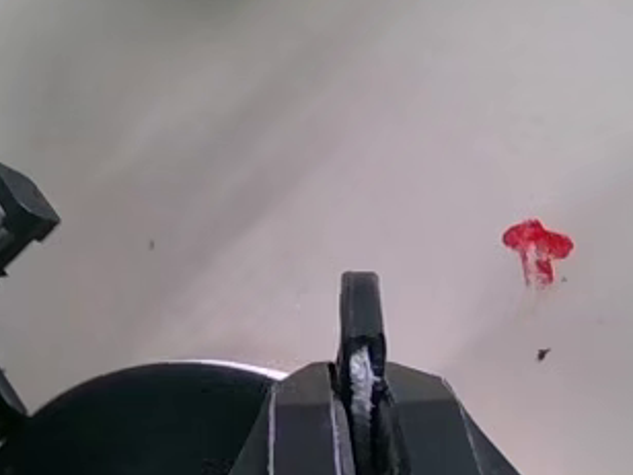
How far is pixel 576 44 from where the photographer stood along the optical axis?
7.06 inches

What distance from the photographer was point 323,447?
0.075m

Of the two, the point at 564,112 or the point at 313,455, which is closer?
the point at 313,455

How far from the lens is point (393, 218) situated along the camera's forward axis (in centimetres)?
18.0

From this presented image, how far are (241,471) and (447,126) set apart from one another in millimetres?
126

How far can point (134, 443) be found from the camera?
0.555 feet

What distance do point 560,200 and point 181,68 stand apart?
0.118 metres

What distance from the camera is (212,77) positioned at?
22.6cm

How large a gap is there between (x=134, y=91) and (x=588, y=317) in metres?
0.148

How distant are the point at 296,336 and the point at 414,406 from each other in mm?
98

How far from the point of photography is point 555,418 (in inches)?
5.69

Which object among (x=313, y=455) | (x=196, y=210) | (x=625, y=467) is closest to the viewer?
(x=313, y=455)

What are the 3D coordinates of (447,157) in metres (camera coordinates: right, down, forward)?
(0.029, -0.017, 0.181)

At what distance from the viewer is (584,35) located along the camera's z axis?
17.9 cm

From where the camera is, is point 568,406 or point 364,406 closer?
point 364,406

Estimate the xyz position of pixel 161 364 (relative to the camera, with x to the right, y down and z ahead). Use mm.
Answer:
(-35, 28, 177)

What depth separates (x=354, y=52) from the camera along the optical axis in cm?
20.8

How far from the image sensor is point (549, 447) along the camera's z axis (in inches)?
5.60

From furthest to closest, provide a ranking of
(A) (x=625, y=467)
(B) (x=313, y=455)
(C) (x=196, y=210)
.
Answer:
(C) (x=196, y=210), (A) (x=625, y=467), (B) (x=313, y=455)

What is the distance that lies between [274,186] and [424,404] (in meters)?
0.125

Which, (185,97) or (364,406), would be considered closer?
(364,406)

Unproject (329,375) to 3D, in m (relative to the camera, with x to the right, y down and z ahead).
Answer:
(0.002, 0.016, 0.094)
